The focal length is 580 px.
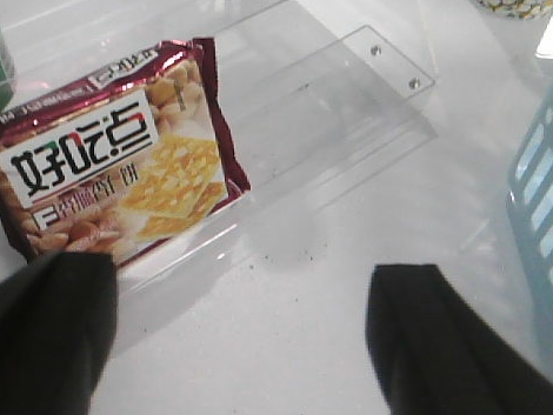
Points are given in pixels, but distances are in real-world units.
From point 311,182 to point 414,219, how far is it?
0.252 feet

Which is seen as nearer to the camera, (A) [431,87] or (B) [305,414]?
(B) [305,414]

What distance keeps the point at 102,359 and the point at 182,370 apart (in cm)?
25.0

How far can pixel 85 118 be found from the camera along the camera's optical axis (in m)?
0.28

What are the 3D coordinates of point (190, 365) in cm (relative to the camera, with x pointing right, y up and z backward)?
(-5.1, -9.3, -34.9)

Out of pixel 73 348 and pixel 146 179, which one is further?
pixel 146 179

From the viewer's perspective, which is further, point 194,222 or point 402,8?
point 402,8

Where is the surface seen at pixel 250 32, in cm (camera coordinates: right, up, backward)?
(-2.3, 15.6, -50.4)

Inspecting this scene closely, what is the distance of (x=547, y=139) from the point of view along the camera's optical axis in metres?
0.35

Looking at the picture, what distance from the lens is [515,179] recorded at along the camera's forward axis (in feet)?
1.33

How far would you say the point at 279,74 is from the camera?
18.82 inches

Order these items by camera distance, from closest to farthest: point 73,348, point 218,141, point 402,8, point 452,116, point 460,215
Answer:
point 73,348 < point 218,141 < point 460,215 < point 452,116 < point 402,8

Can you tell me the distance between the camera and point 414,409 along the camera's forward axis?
88 millimetres

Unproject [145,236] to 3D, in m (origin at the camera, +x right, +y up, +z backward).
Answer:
(-0.080, -0.018, -0.353)

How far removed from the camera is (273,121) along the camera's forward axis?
45.1 centimetres

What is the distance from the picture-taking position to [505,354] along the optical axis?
8.9 cm

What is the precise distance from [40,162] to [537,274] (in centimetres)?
30.5

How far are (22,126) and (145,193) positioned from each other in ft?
0.27

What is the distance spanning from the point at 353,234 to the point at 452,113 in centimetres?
14.5

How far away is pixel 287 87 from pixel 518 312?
0.774 ft

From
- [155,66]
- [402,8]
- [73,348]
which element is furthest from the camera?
[402,8]

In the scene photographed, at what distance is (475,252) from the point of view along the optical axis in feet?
1.32

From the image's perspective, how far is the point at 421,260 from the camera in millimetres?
397
